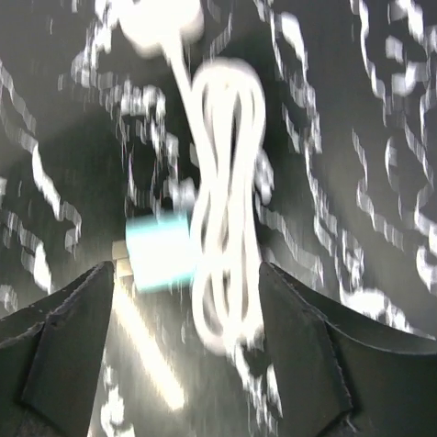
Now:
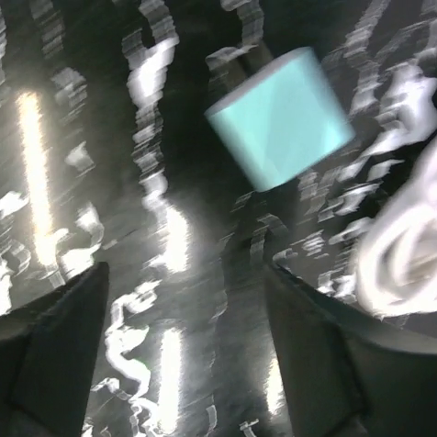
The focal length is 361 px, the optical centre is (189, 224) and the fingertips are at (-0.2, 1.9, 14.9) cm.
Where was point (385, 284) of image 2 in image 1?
[207, 323]
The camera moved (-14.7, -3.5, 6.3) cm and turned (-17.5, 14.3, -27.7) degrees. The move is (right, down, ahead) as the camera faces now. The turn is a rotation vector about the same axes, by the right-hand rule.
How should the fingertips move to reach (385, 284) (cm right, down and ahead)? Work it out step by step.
Same point in image 1: (207, 323)
Lens distortion: small
Corrected for the turn = (207, 323) rotated by (17.5, -14.3, 27.7) degrees = (98, 191)
Disparity in x = 98 - 385 = -287 px
Pixels from centre = 98 - 189 = -91 px
Depth = (focal length × move right - pixels from centre × move ahead) / disparity = (361 × (-14.7) - (-91) × 6.3) / (-287) = (-5306.7 - (-573.3)) / (-287) = -4733.4 / (-287) = 16.5 cm
Right of the camera ≈ 9.1 cm
Down from the camera ≈ 2.8 cm
Offset = (right, down, depth) - fingertips = (9.1, 2.8, 16.5) - (-0.2, 1.9, 14.9) = (9.3, 0.9, 1.6) cm
If I closed now, would that point be between the fingertips? no
